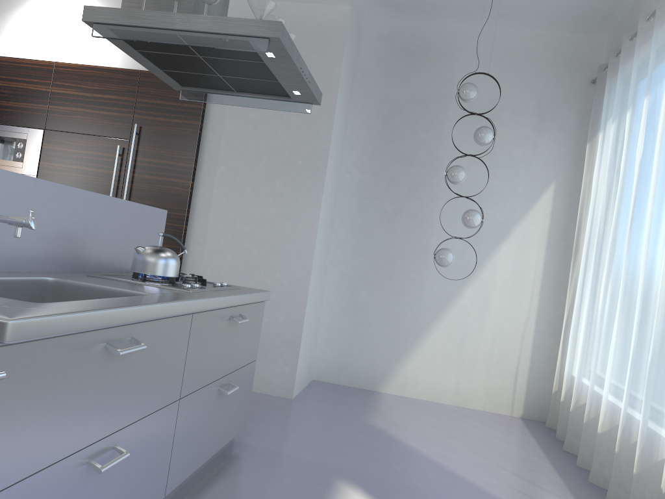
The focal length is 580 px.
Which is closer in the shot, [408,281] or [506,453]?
[506,453]

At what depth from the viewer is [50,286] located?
7.70ft

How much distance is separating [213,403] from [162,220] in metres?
1.26

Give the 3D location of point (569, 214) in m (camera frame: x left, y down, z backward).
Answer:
(-2.13, -0.31, -5.16)

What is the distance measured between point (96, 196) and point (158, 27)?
858 millimetres

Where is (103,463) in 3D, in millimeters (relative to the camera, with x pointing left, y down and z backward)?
(720, 673, -1811)

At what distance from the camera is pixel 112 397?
181 cm

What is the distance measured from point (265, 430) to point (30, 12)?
13.9 feet

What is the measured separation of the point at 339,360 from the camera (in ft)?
17.8

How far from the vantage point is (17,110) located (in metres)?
5.03

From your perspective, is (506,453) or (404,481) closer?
(404,481)

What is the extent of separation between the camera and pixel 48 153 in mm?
4971

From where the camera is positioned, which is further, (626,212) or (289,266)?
(289,266)

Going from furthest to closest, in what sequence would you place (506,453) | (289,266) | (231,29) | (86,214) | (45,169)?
(45,169) > (289,266) > (506,453) > (86,214) > (231,29)

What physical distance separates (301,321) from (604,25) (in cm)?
363

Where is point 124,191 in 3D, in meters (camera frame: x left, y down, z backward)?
(1.75, -0.48, -4.84)

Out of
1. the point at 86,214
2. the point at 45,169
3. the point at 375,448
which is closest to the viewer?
the point at 86,214

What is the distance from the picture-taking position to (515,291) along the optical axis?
5206mm

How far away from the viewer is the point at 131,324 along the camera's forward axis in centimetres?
186

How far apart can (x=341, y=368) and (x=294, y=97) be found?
2926 millimetres

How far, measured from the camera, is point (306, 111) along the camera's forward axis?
3353 millimetres

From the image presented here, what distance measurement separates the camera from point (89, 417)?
1.69m

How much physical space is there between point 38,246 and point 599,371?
342cm
